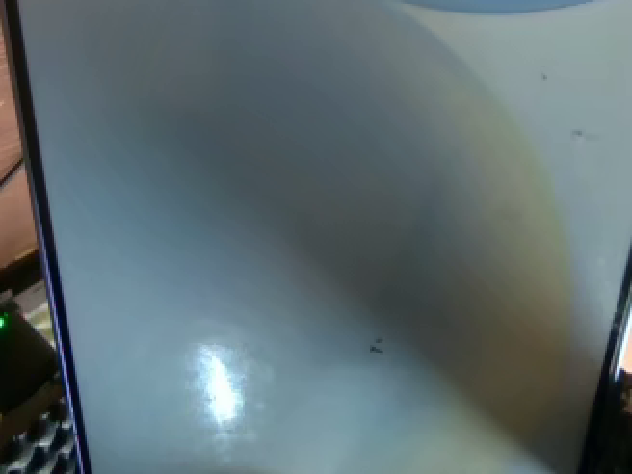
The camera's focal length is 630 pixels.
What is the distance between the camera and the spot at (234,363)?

around 0.086 m

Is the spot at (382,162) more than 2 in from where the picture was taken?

yep

